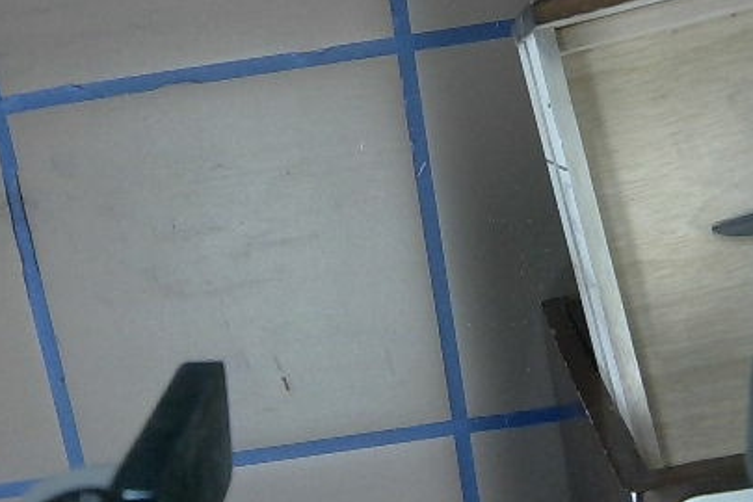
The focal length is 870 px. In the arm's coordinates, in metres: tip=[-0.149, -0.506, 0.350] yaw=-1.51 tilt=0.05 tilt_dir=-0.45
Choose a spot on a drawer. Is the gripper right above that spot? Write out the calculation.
Drawer: at (746, 328)
Going straight down, the gripper lands at: (444, 129)
Error right in the image: about 0.134 m
Error up in the image: about -0.077 m
Image right, in the arm's axes = (cos(yaw), sin(yaw)) = (cos(-1.51), sin(-1.51)) = (0.061, -0.998)
Image up, in the arm's axes = (-sin(yaw), cos(yaw)) = (0.998, 0.061)
Move = error right * image right + error up * image up = 0.134 * (0.061, -0.998) + (-0.077) * (0.998, 0.061) = (-0.069, -0.138) m
Target = tip + move = (-0.149, -0.506) + (-0.069, -0.138) = (-0.218, -0.644) m
Length of the move = sqrt((-0.069)^2 + (-0.138)^2) = 0.154 m
Lined up (within 0.02 m)? 0.154 >= 0.02, so no
